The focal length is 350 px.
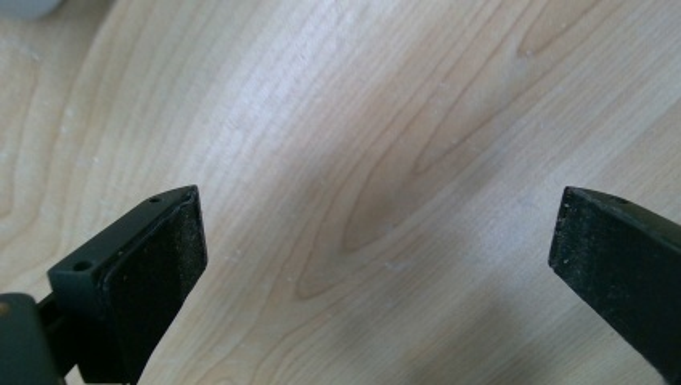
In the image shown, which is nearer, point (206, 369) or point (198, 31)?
point (198, 31)

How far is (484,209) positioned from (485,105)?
3.6 cm

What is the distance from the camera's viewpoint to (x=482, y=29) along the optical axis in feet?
0.36

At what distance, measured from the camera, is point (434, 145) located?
0.12 m

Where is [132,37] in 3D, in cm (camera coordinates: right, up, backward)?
(-7.4, 5.5, -12.3)

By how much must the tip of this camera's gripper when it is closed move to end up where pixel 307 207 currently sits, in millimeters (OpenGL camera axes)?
(-22, -4, -20)

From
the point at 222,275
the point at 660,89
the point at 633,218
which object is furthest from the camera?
the point at 222,275

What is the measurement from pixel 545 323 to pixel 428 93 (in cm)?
9.7

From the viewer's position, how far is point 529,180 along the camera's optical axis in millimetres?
120

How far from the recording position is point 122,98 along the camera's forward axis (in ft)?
0.42

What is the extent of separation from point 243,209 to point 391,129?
0.208 ft

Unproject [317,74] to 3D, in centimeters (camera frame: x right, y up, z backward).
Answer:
(-0.8, 4.1, -12.0)

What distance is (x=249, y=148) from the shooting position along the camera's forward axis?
12.8 centimetres

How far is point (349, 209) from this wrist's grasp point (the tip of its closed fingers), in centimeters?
2.0

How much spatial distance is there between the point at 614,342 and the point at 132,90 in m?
0.20

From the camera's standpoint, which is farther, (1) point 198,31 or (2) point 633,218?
(1) point 198,31

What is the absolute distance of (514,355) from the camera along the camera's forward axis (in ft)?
0.45

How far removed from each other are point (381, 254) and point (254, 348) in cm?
7.0

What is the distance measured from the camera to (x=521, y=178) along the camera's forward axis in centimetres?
12.1

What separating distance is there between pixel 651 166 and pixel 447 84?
0.07 meters

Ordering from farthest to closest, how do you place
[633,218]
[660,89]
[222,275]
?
[222,275] > [660,89] > [633,218]

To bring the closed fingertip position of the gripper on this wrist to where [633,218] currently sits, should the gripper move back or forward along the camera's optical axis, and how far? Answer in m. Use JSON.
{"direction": "back", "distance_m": 0.042}

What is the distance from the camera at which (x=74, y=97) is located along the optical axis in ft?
0.43

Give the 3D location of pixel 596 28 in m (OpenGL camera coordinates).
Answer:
(0.079, 0.051, -0.107)

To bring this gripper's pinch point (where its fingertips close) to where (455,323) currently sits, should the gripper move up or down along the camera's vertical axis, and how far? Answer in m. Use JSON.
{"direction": "down", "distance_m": 0.049}

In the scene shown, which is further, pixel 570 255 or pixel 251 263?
pixel 251 263

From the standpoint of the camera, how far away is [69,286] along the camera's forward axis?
2.17 inches
